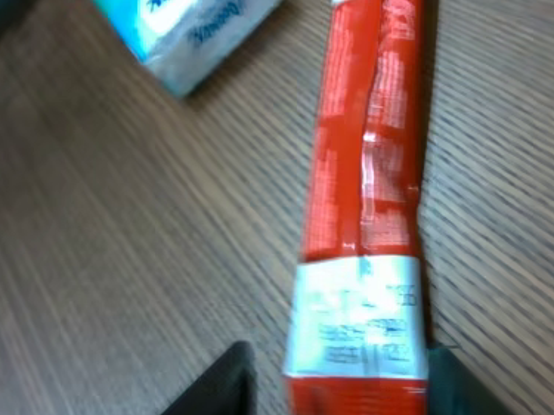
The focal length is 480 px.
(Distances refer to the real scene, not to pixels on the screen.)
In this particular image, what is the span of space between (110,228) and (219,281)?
50 mm

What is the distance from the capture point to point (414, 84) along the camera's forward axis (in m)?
0.121

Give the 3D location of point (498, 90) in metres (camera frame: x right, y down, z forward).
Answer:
(0.057, -0.030, 0.115)

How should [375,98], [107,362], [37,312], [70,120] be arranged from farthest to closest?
[70,120]
[37,312]
[107,362]
[375,98]

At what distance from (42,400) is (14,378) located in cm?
1.5

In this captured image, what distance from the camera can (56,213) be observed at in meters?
0.180

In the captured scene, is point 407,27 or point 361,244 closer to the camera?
point 361,244

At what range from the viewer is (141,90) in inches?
7.38

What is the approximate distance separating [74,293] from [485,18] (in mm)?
148

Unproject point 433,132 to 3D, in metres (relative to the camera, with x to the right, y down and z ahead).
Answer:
(0.041, -0.020, 0.120)

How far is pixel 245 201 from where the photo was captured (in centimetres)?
14.1

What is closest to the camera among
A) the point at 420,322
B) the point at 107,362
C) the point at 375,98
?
the point at 420,322

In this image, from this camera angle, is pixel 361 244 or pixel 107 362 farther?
pixel 107 362

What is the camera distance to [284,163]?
14.0 centimetres

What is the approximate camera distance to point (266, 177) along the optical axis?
0.141 m

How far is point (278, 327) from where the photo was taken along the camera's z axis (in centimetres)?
12.0

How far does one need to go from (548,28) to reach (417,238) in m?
0.066

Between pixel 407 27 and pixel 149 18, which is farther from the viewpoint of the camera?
pixel 149 18

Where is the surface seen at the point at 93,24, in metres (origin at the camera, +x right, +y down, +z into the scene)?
(-0.082, -0.083, 0.226)

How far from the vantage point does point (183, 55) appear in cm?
15.8

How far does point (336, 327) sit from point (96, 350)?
0.258ft

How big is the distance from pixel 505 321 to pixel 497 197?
2.8 centimetres

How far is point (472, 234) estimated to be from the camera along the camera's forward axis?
105mm
